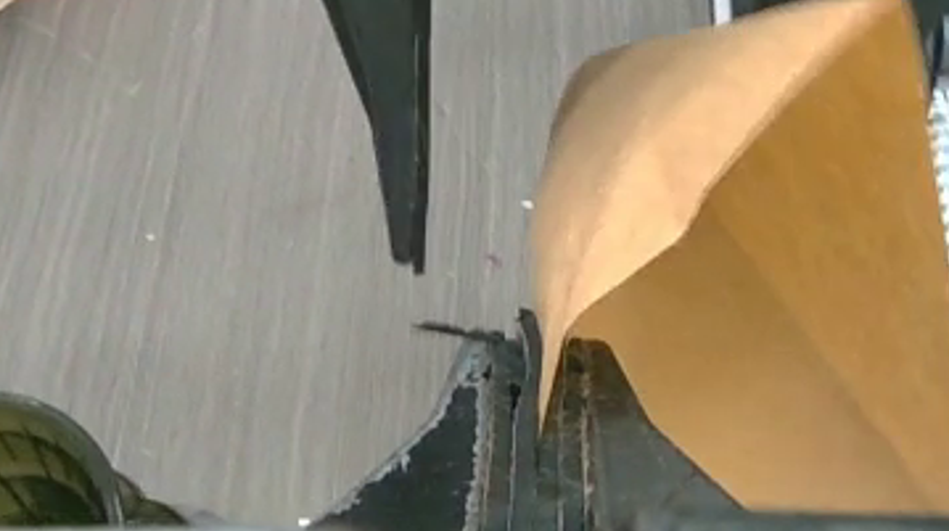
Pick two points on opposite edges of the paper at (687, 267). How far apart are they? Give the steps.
Actual size ≈ 5.2 cm
Edge pixels: (536, 280), (945, 247)
Apparent size = √((945 - 536)² + (280 - 247)²) = 410 px
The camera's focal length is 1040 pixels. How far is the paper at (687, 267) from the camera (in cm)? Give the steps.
Distance from the camera = focal length · actual size / apparent size = 1040 · 5.2 / 410 = 13.2 cm
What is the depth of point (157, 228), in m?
0.529
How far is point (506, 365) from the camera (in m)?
0.127
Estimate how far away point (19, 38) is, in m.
0.592
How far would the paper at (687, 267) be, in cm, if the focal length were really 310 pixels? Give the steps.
Distance from the camera = focal length · actual size / apparent size = 310 · 5.2 / 410 = 3.9 cm
